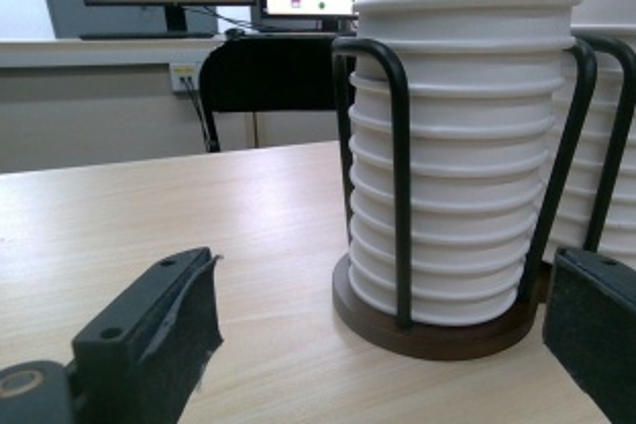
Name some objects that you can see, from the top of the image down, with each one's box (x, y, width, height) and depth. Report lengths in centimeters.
- white plastic cup stack: [349, 0, 230, 326]; 15.3 cm
- black chair: [200, 35, 136, 118]; 97.4 cm
- black wire cup holder: [332, 37, 265, 324]; 19.8 cm
- wall power outlet: [169, 63, 31, 31]; 135.3 cm

